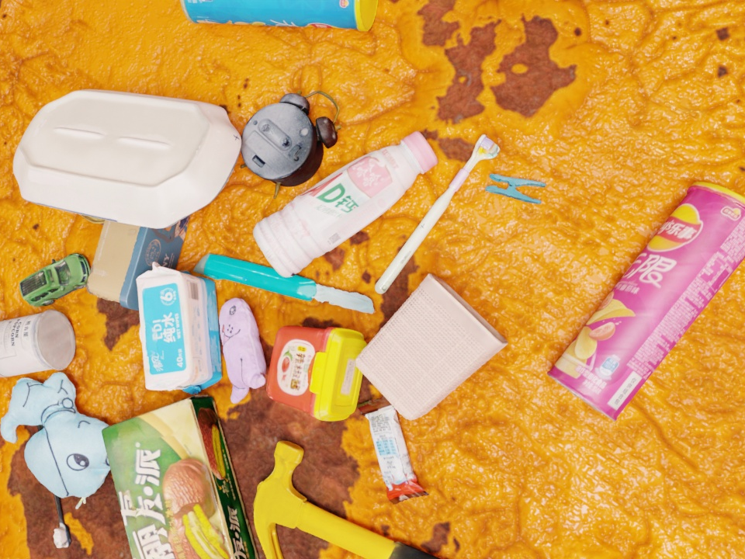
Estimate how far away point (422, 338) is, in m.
0.629
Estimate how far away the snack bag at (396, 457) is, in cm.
70.3
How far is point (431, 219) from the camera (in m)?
0.711
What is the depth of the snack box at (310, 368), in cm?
71.7
